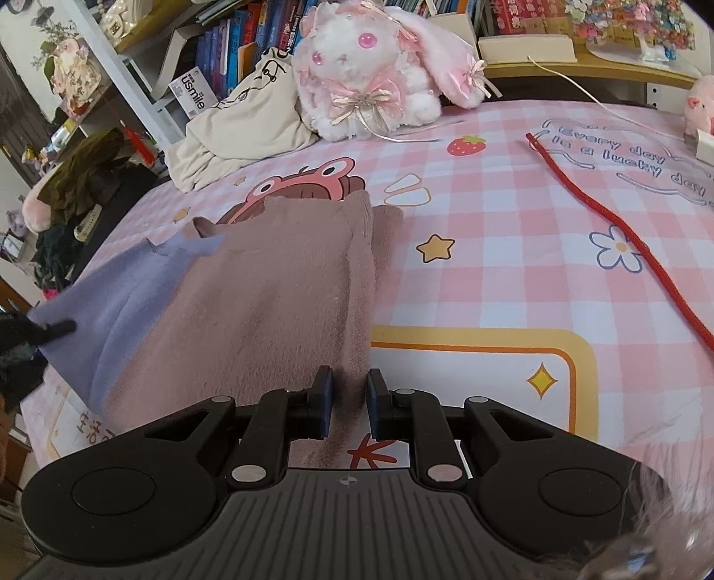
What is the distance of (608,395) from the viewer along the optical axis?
117mm

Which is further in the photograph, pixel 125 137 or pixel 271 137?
pixel 125 137

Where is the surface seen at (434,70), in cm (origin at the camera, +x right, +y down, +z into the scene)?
(9.3, -23.7, 28.0)

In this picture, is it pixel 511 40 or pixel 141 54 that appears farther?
pixel 141 54

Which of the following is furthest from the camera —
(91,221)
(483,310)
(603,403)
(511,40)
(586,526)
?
(91,221)

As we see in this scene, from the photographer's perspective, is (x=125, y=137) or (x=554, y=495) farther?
(x=125, y=137)

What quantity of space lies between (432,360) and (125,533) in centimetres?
15.8

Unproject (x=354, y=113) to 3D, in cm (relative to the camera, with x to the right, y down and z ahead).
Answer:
(1.0, -21.0, 34.0)

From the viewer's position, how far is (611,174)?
0.627ft

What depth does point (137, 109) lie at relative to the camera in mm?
493

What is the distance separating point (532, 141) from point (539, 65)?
0.148 meters

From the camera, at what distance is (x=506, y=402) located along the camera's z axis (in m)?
0.139

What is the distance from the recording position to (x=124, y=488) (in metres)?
0.043

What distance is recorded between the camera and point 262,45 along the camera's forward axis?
42.8cm

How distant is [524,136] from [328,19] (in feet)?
0.771

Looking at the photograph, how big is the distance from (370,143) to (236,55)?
1.137 feet

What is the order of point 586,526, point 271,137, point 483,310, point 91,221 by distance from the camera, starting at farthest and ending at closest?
point 91,221 > point 271,137 > point 483,310 > point 586,526

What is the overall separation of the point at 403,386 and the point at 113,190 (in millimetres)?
832

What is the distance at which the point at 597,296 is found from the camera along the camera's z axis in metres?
0.147

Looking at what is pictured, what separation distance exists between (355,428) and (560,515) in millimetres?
119

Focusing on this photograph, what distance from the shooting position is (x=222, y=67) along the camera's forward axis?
0.472m

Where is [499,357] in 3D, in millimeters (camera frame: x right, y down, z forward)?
(78, 30, 155)

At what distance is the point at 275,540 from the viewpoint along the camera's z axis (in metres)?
0.039
